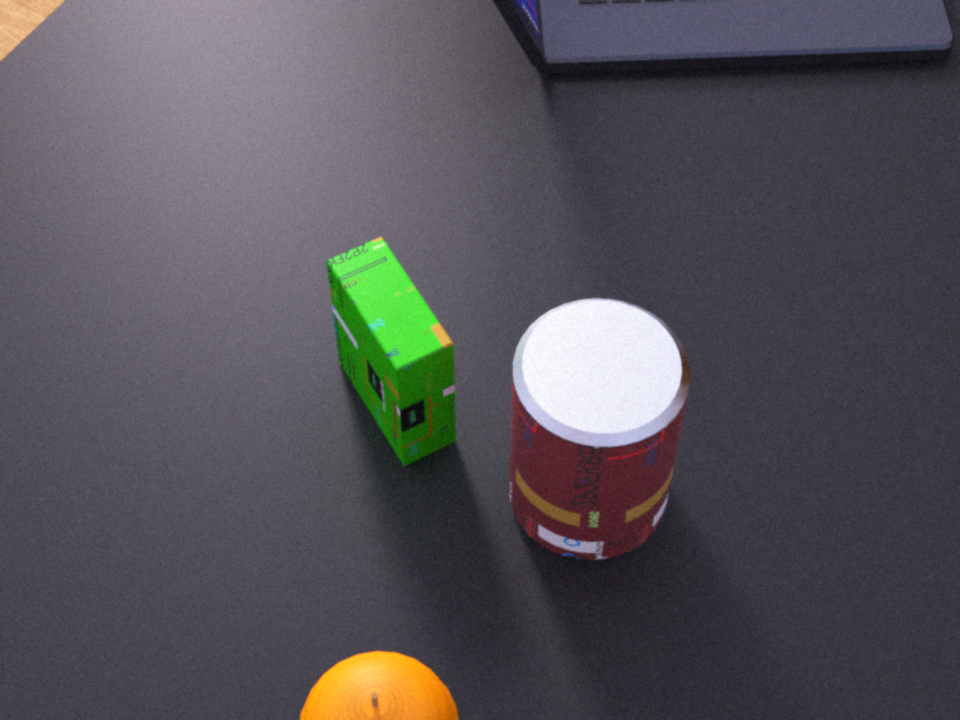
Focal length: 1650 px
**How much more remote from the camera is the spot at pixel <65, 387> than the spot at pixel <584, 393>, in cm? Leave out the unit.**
13.2

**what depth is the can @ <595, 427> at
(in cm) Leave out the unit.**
66.7

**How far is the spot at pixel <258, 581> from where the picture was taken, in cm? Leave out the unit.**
75.0

